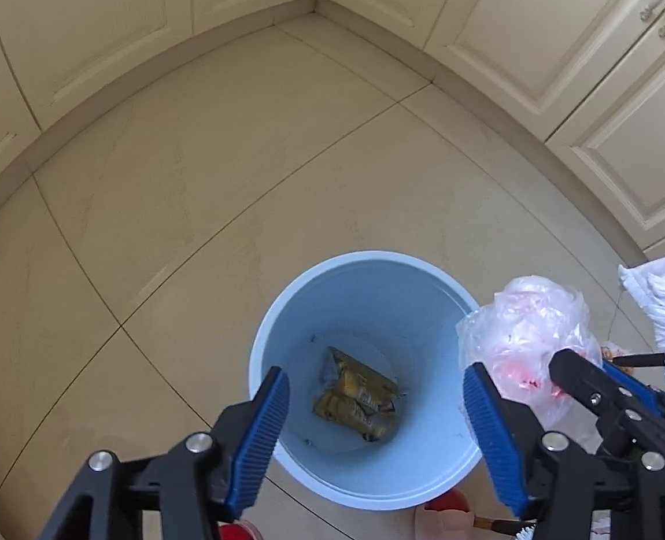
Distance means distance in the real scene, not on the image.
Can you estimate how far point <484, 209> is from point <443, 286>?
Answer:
Around 47.7cm.
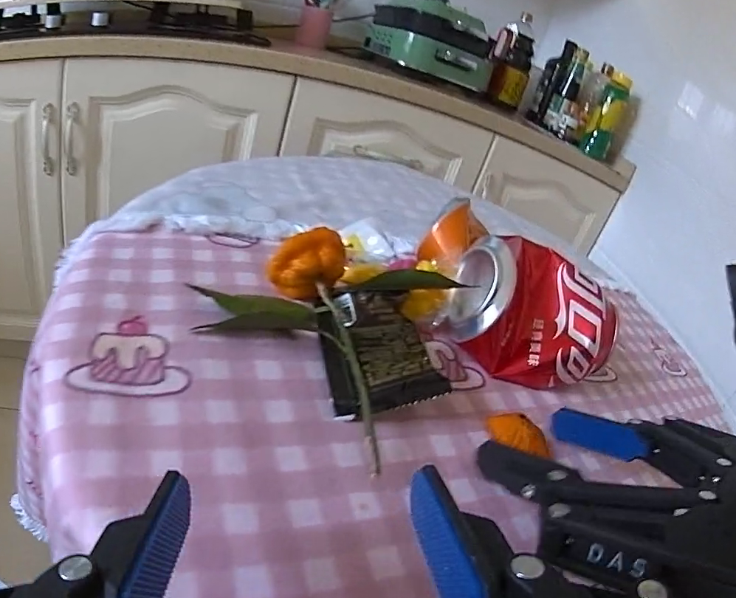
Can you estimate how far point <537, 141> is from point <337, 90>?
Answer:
Around 43.9cm.
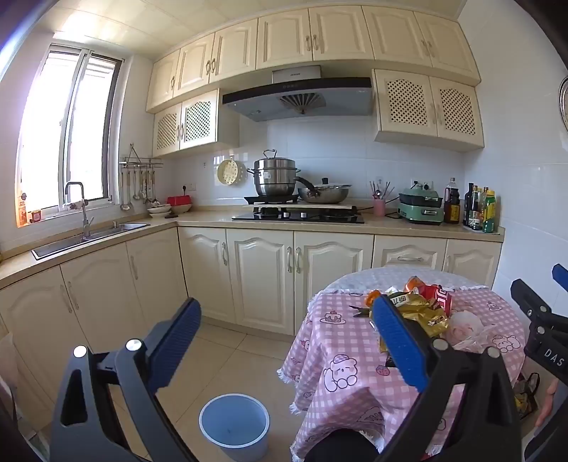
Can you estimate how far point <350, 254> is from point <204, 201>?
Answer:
Around 146.8cm.
